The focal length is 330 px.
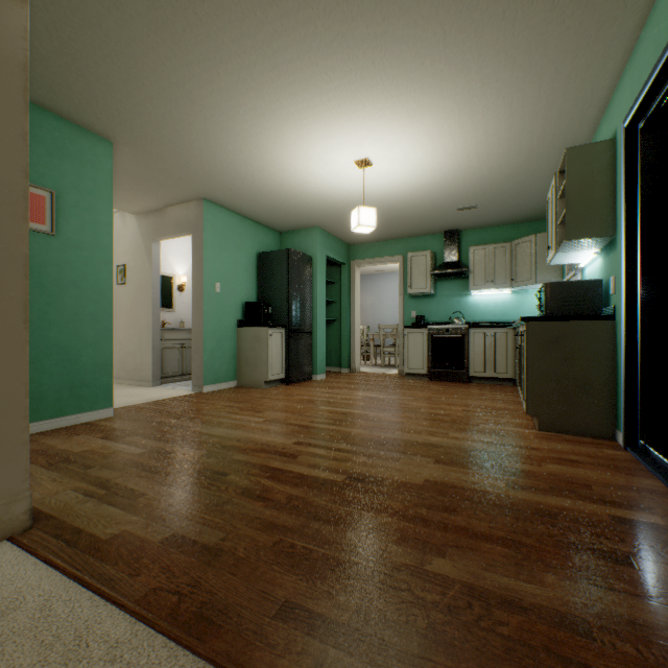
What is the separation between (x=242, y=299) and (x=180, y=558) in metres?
4.11

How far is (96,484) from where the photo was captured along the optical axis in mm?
1668

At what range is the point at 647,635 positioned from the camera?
835mm

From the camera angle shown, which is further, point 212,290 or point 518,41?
point 212,290

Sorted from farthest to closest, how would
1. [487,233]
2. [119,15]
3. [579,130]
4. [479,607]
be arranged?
[487,233] > [579,130] > [119,15] > [479,607]

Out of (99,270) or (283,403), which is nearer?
(99,270)

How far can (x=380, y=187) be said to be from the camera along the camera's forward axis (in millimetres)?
3986

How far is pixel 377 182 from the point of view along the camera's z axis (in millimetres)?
3850

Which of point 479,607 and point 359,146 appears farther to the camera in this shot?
point 359,146

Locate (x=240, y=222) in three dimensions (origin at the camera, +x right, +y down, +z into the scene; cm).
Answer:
(-137, -163, 490)

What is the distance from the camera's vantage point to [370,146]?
312cm

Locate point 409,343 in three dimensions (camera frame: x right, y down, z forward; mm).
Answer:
(1250, 164, 5516)

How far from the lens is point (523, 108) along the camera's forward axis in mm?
2588

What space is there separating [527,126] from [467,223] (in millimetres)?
2532

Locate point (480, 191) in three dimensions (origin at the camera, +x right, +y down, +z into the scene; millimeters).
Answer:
(1801, -1750, 4102)

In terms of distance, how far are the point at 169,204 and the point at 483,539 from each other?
4963 millimetres

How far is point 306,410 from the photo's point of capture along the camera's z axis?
10.8 ft

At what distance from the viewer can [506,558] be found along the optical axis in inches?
44.0

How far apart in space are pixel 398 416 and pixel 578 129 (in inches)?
115

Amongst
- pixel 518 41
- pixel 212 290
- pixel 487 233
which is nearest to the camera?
pixel 518 41

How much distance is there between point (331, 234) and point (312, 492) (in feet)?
16.2

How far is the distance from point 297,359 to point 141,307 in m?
2.40

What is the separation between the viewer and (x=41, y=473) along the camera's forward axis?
1806mm
